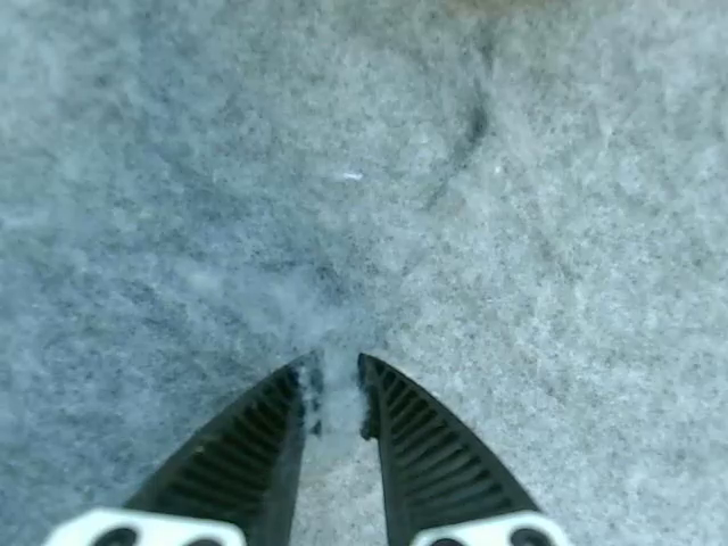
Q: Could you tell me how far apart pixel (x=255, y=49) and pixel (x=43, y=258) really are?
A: 7.3 centimetres
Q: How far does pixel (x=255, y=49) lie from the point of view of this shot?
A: 13.4 centimetres
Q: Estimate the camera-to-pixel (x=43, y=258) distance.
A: 12.1 centimetres
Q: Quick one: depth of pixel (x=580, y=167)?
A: 14.6 centimetres
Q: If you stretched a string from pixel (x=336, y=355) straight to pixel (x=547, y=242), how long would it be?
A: 6.6 centimetres
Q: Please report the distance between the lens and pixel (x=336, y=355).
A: 13.1 centimetres
